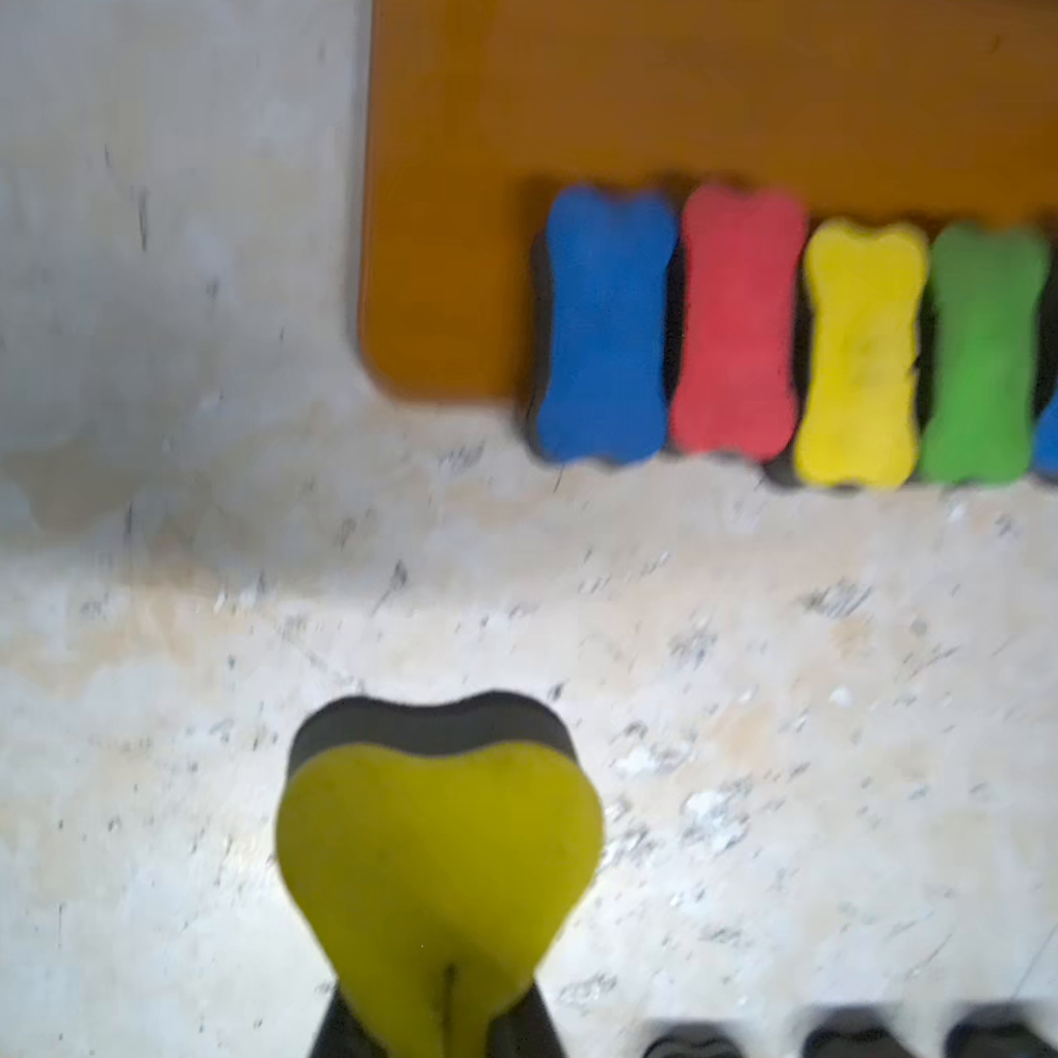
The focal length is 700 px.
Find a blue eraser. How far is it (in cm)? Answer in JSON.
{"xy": [613, 239], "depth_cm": 19.0}
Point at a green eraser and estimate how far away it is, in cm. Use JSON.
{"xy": [987, 269], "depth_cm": 20.1}
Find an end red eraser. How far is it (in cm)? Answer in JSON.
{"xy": [744, 235], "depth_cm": 19.6}
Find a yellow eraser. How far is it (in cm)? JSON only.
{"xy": [863, 265], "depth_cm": 19.8}
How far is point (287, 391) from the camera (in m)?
0.219
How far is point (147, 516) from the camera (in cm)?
21.8
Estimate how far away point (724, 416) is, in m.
0.202
